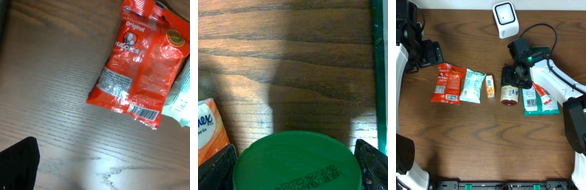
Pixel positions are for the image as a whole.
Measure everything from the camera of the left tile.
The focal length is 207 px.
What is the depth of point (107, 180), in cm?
33.7
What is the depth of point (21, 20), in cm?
27.2
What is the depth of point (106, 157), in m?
0.328
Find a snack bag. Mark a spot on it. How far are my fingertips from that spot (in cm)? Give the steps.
Where the fingertips would meet: at (123, 149), depth ≈ 9.5 cm
Snack bag: at (142, 70), depth ≈ 26.8 cm
Ahead = object depth - fingertip depth = 26.8 - 9.5 = 17.3 cm
Right of the fingertips ≈ 2.4 cm
Down from the fingertips ≈ -4.1 cm
Straight-line distance = √(ahead² + right² + down²) = √(17.3² + 2.4² + (-4.1)²) = 17.9 cm
